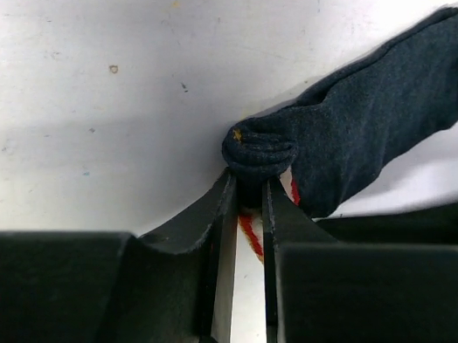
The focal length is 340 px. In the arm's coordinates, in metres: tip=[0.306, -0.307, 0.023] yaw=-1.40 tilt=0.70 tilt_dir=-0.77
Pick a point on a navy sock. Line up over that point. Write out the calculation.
Navy sock: at (381, 116)
Where the gripper would land: (252, 176)
Offset right in the image ≈ 0.082 m
Offset up in the image ≈ 0.008 m
Image right, in the arm's axes = (cos(yaw), sin(yaw)) = (cos(-1.40), sin(-1.40)) = (0.170, -0.985)
Image up, in the arm's axes = (-sin(yaw), cos(yaw)) = (0.985, 0.170)
Move = offset right × image right + offset up × image up = 0.082 × (0.170, -0.985) + 0.008 × (0.985, 0.170) = (0.022, -0.079) m
New position = tip + move = (0.306, -0.307) + (0.022, -0.079) = (0.328, -0.386) m
Distance to move = √(0.022² + (-0.079)²) = 0.082 m
Lined up to begin with (within 0.02 m)? 0.082 ≥ 0.02, so no
